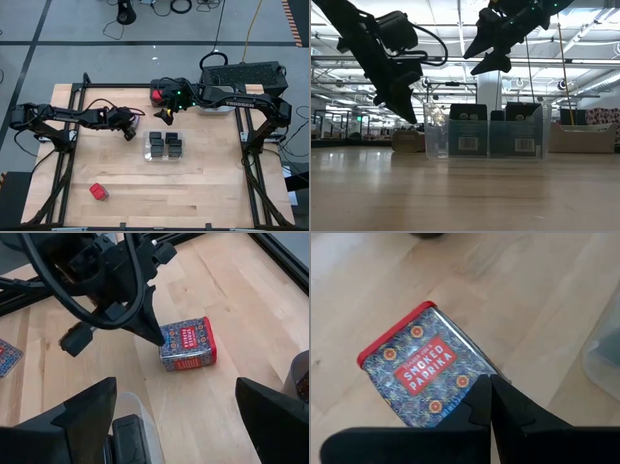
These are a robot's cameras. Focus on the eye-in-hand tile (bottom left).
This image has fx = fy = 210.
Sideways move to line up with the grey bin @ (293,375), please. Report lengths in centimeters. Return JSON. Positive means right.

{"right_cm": 13.4}

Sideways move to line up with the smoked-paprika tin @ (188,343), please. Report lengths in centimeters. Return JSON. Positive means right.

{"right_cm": 3.4}

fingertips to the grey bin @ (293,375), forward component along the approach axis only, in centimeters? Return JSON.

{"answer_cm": 10.2}

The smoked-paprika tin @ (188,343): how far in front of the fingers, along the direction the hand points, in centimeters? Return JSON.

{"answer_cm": 19.6}

